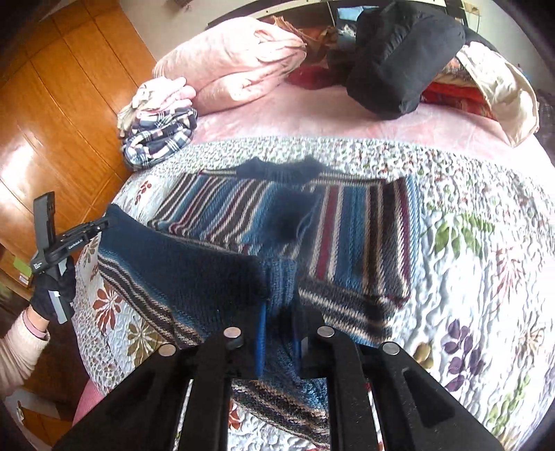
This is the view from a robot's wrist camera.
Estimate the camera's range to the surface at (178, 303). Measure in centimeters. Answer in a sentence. Relative to the camera, the surface at (178, 303) sits at a depth of 16.6 centimeters.
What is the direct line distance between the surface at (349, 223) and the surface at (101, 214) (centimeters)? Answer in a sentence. The vector from the surface at (349, 223) to the surface at (101, 214) has a length of 206.2 centimeters.
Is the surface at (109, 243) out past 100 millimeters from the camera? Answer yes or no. yes
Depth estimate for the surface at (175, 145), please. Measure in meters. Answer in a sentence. Looking through the camera, the surface at (175, 145) is about 0.667 meters away.
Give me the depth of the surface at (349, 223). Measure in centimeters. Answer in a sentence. Seen from the camera, the surface at (349, 223) lies at a depth of 28.0 centimeters.
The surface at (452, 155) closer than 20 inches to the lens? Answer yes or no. yes
